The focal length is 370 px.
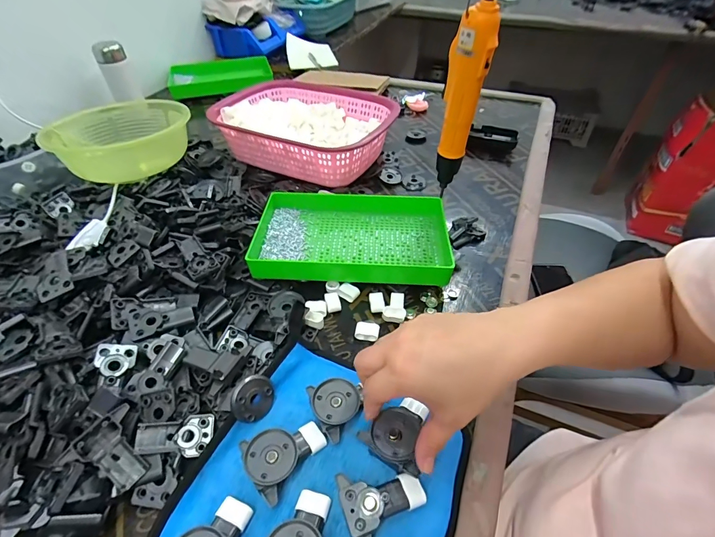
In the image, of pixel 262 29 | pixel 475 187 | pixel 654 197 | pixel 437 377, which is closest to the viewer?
pixel 437 377

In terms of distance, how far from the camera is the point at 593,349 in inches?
11.94

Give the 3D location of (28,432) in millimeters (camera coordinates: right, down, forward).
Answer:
(-263, 132, 300)

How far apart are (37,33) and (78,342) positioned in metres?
1.43

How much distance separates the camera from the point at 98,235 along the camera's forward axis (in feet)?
1.46

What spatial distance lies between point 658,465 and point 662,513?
0.03 m

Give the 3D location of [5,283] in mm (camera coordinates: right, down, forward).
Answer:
(-442, 19, 470)

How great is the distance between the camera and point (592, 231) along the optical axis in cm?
80.3

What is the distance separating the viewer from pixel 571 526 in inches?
9.94

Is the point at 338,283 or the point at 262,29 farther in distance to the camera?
the point at 262,29

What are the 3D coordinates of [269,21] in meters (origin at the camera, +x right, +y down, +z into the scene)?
(-0.249, -0.695, 1.056)

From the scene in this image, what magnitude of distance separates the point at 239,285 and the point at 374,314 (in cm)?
17.1

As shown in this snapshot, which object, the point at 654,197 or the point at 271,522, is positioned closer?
the point at 271,522

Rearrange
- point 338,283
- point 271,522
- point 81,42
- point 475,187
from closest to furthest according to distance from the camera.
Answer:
1. point 271,522
2. point 338,283
3. point 475,187
4. point 81,42

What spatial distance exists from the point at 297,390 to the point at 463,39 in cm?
38.2

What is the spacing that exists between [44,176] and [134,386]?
0.48 metres

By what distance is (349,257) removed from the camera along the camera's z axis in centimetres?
47.7

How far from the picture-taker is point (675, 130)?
4.321ft

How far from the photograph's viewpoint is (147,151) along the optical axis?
0.53 meters

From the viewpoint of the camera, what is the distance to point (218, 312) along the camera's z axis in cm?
41.9

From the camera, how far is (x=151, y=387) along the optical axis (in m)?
0.35

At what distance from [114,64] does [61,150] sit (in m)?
0.38

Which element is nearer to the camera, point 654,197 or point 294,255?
point 294,255
